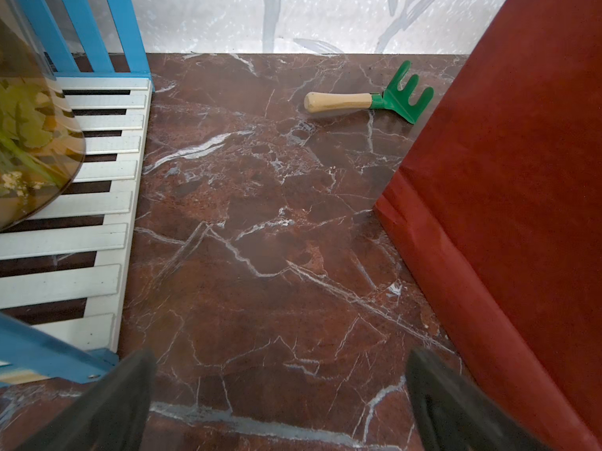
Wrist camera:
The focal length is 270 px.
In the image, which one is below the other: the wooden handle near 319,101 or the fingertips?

the fingertips

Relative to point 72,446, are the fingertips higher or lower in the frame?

higher

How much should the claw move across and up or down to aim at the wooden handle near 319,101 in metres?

right: 0.05, up: 0.06

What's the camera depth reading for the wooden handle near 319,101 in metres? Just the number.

0.31

